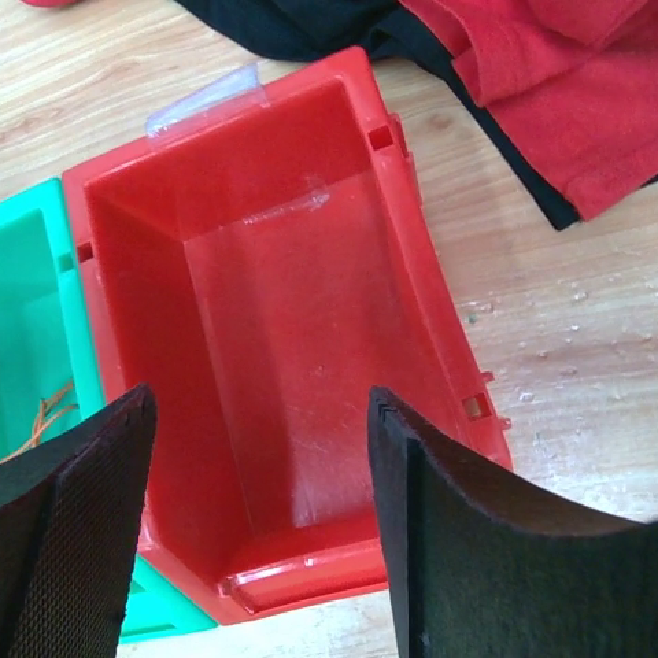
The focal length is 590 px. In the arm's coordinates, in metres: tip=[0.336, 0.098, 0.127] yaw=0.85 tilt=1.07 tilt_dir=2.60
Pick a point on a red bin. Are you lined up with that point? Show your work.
Red bin: pixel (287, 315)
Where the gripper would land if lowered vertically: (352, 413)
Offset right in the image: about -0.028 m
Offset up in the image: about 0.044 m
Image right, in the arm's axes = (cos(yaw), sin(yaw)) = (cos(0.85), sin(0.85)) = (0.660, 0.751)
Image up, in the arm's axes = (-sin(yaw), cos(yaw)) = (-0.751, 0.660)
Move = offset right * image right + offset up * image up = -0.028 * (0.660, 0.751) + 0.044 * (-0.751, 0.660) = (-0.052, 0.008) m
New position = tip + move = (0.336, 0.098) + (-0.052, 0.008) = (0.284, 0.106) m
Distance to move = sqrt((-0.052)^2 + 0.008^2) = 0.053 m
Lined up (within 0.02 m)? 0.053 >= 0.02, so no
